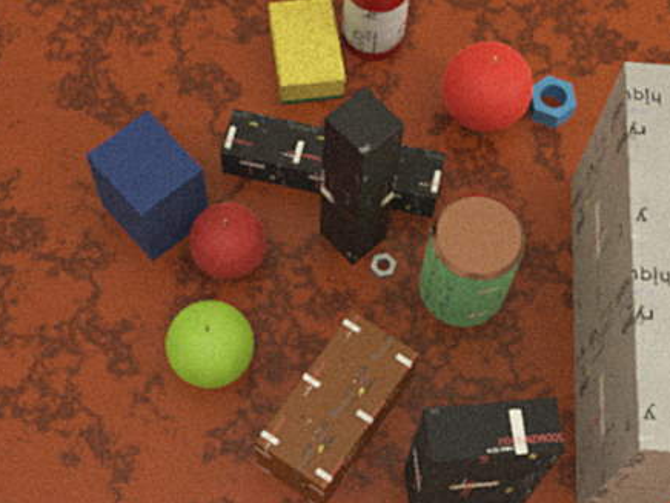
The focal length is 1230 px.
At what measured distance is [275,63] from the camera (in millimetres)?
1125

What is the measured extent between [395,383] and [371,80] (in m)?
0.32

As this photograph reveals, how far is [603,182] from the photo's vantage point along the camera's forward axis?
3.172 ft

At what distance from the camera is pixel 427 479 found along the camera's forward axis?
864mm

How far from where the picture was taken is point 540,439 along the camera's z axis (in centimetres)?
82.8

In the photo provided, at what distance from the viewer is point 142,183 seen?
0.98 metres

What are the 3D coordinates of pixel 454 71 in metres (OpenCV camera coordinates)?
(0.104, -0.157, 1.070)

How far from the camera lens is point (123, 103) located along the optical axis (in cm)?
111.7

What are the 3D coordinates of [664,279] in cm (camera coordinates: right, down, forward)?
(22.8, 1.9, 85.0)

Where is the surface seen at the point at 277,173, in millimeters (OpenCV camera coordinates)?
(-50, -68, 1066)

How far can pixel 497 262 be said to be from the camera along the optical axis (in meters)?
0.94

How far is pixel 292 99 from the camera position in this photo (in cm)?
111.3

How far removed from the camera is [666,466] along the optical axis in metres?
0.83

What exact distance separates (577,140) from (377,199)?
244mm

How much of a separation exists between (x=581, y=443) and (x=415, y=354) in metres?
0.15
